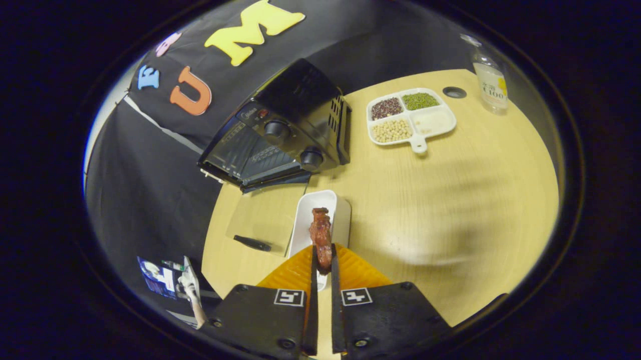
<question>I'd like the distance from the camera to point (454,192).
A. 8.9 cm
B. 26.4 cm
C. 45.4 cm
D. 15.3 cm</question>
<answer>D</answer>
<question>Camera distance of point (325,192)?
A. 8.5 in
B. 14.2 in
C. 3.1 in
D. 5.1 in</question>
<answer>A</answer>
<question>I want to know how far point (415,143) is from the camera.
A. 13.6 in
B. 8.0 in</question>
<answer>B</answer>
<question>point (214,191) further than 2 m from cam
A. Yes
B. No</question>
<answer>B</answer>
